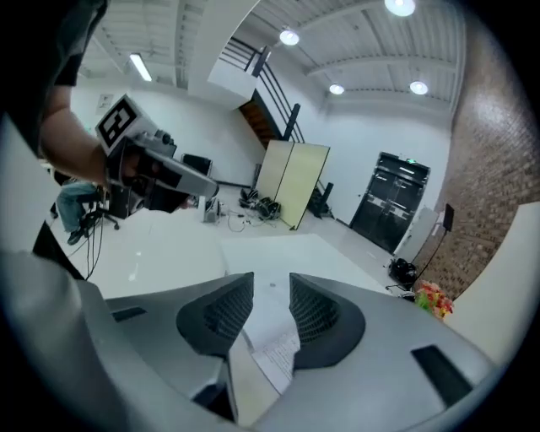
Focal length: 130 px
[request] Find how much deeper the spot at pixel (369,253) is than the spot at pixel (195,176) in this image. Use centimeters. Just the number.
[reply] 283
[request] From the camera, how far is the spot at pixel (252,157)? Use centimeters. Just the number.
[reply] 454
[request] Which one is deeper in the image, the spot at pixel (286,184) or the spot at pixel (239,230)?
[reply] spot at pixel (286,184)
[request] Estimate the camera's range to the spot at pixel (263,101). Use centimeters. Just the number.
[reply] 282
